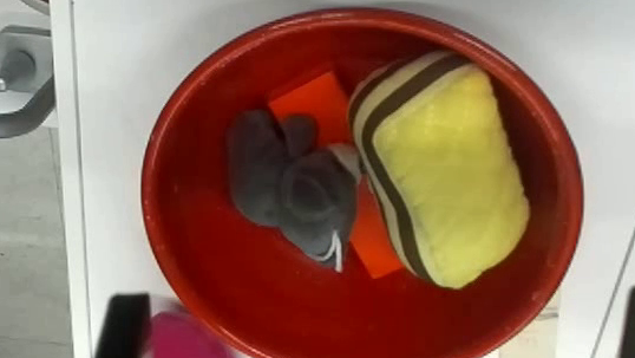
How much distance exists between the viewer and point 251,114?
0.346m

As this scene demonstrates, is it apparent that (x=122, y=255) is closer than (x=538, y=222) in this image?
No

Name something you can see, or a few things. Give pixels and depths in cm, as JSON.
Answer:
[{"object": "orange bowl", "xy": [307, 307], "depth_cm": 37.4}, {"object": "grey plush mouse", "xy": [302, 183], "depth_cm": 31.5}]

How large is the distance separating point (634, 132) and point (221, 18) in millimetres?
165

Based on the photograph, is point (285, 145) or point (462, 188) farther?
point (285, 145)

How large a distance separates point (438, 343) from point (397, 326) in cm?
2.0

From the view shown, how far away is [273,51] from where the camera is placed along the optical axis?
1.018 feet

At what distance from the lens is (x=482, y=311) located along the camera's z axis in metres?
0.344

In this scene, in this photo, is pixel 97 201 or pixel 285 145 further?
pixel 97 201

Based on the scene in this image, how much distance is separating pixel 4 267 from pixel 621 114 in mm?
1394

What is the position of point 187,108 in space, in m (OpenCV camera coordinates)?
(-0.048, -0.026, 0.313)

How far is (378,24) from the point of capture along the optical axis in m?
0.286

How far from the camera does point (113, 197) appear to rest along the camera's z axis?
15.28 inches

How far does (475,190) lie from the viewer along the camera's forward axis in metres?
0.302

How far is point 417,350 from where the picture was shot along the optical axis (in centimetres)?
36.0

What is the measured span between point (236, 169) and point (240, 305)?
0.197 feet

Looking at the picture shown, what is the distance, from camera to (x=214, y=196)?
36.0 centimetres

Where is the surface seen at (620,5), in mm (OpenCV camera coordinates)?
(107, -61, 325)
